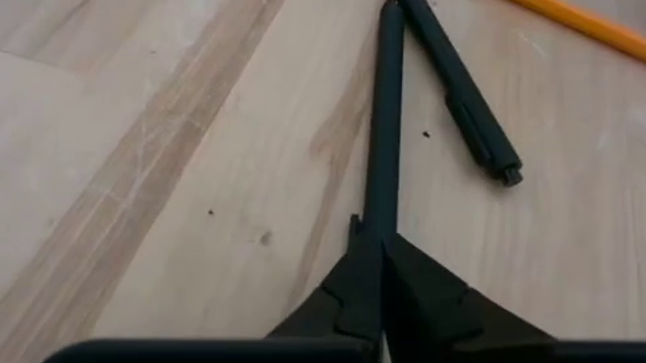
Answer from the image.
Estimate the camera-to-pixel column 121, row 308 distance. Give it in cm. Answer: around 11 cm
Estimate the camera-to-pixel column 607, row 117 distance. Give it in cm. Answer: around 16 cm
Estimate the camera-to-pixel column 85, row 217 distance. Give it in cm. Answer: around 13 cm
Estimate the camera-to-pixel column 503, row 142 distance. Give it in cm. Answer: around 14 cm
